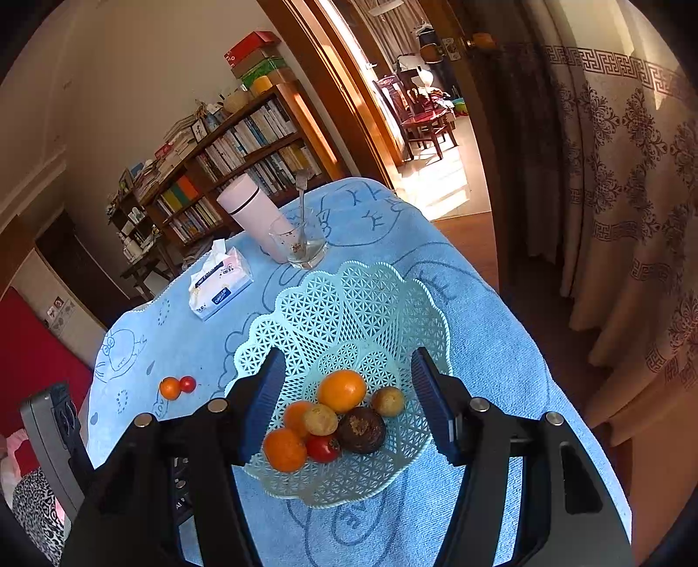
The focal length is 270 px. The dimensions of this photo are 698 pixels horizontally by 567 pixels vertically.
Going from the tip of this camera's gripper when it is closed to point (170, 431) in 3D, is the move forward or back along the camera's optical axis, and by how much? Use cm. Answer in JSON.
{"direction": "back", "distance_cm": 6.6}

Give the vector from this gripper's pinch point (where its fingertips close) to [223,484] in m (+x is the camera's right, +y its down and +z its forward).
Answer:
(-0.030, 0.011, -0.083)

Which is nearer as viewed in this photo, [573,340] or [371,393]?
[371,393]

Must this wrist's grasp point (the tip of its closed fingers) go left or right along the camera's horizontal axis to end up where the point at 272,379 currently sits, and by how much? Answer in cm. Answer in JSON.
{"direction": "left", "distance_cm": 3.1}

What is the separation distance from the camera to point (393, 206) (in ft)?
1.288

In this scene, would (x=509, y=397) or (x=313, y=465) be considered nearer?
(x=509, y=397)

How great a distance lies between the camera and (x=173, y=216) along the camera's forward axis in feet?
5.852

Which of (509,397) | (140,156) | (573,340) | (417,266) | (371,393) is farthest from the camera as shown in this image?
(140,156)

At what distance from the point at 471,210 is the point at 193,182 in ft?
6.064

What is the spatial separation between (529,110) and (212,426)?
3.258 ft

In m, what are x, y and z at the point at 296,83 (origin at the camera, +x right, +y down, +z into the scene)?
(-0.244, -1.002, 1.032)

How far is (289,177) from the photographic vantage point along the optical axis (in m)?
1.353

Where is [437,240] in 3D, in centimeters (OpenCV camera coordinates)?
(10.2, -5.0, 28.2)

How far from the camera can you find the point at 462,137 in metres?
2.477

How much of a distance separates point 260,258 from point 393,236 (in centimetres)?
27.8

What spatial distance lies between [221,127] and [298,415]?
4.820ft

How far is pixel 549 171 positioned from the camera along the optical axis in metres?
0.657

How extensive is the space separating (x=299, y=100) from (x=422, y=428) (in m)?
1.340

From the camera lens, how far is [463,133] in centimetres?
254.0

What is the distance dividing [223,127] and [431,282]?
1.418 m

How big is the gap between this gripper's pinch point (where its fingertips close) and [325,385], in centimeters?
9.5

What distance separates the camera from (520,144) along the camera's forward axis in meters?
0.673

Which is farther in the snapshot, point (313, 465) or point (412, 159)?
point (412, 159)

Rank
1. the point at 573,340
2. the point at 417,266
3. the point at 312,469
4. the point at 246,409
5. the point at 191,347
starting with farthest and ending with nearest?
the point at 573,340
the point at 191,347
the point at 417,266
the point at 312,469
the point at 246,409

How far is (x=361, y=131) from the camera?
1214mm

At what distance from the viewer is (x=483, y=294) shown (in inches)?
8.37

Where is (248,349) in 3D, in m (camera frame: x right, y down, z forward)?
(-0.104, 0.068, 0.270)
